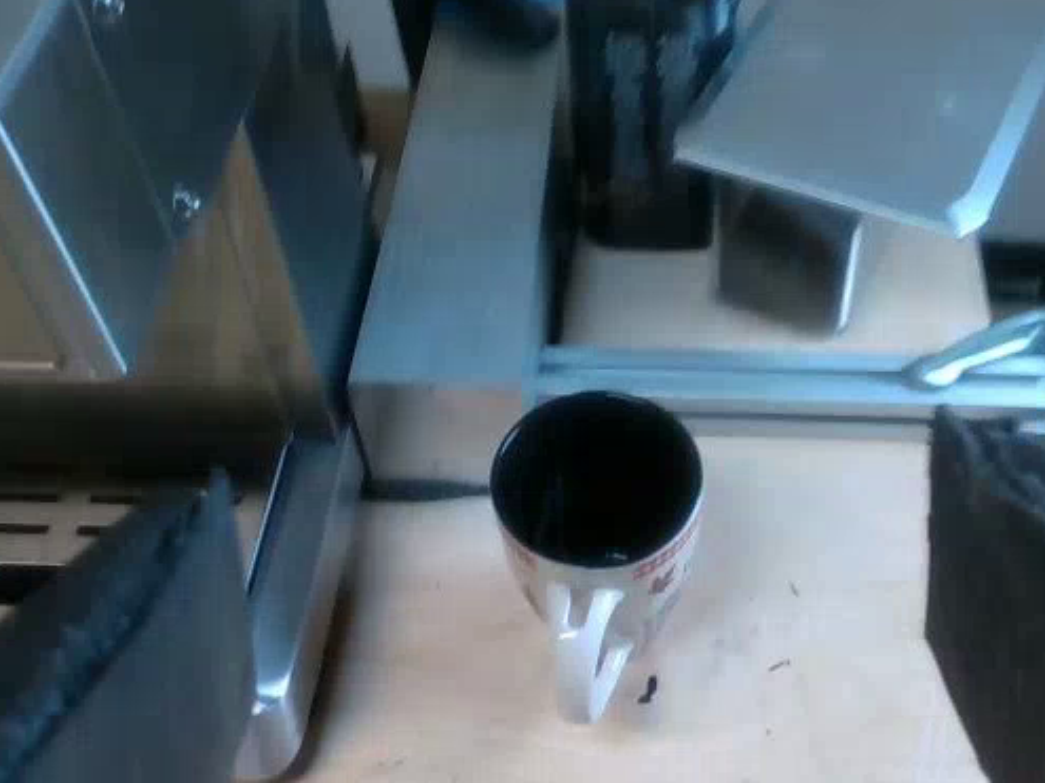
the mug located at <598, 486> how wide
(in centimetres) Something like 7.4 centimetres.
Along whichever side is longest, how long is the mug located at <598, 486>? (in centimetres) 11.1 centimetres, roughly.
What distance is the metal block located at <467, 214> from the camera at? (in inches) Close to 24.8 inches.
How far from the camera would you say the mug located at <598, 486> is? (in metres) Maybe 0.542 metres.
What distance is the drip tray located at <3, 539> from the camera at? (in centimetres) It's roughly 55.0 centimetres from the lens.
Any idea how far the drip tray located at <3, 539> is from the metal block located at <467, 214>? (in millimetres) ~252 millimetres
